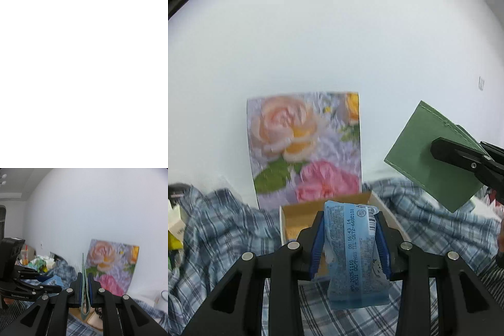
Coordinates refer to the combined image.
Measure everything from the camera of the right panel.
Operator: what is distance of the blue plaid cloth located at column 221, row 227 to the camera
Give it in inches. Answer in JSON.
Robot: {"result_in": 11.0}
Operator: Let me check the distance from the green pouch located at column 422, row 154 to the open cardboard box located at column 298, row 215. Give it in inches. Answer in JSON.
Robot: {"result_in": 12.6}
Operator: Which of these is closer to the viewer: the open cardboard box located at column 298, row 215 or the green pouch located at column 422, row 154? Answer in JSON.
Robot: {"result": "green pouch"}
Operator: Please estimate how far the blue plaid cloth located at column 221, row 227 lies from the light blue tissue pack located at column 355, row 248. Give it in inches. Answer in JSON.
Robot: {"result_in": 14.0}
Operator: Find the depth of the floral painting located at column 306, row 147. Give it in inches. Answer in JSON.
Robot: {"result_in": 15.6}
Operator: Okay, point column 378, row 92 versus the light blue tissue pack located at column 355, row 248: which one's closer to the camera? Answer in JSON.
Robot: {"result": "light blue tissue pack located at column 355, row 248"}
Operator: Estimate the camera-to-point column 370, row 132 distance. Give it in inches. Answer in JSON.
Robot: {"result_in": 20.7}
